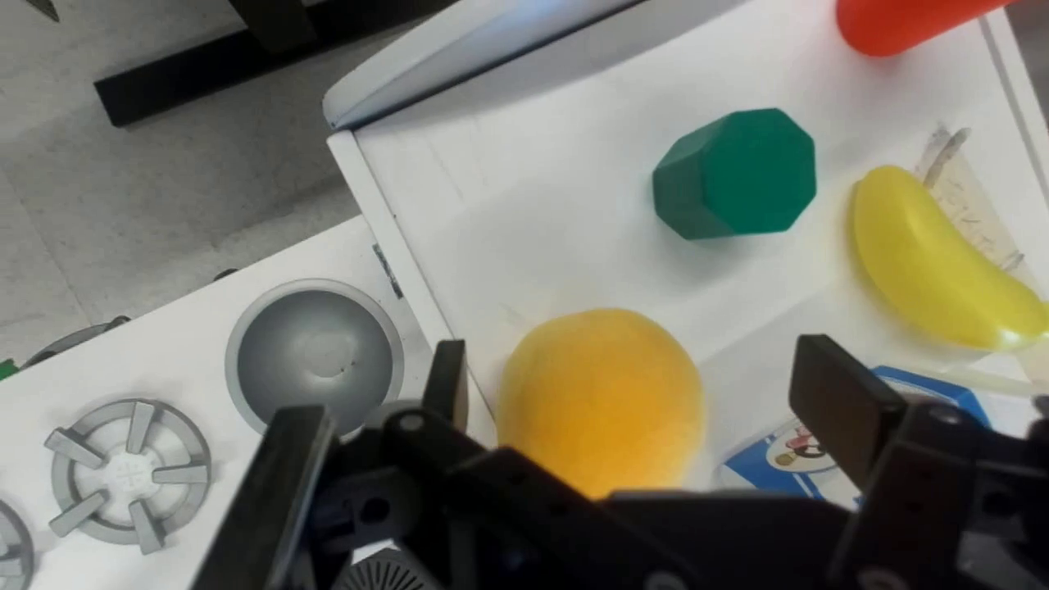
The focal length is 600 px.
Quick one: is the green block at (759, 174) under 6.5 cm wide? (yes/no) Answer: Yes
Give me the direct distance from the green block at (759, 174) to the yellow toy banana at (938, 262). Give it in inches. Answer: About 3.3 in, straight-line.
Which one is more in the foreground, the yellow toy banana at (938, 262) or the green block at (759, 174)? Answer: The green block is in front.
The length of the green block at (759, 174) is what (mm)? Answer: Roughly 53 mm.
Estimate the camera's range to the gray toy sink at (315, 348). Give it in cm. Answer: Approximately 61.6 cm.
